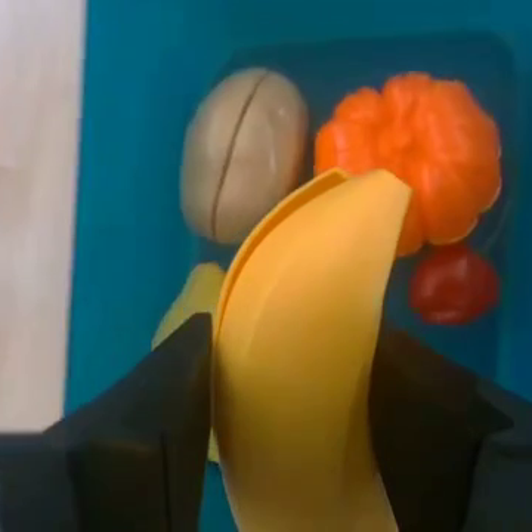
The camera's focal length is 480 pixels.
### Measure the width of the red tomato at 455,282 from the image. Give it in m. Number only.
0.025

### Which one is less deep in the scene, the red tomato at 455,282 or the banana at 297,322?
banana

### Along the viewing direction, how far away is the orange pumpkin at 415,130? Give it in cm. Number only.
13.1

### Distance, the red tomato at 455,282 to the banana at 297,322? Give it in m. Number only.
0.088

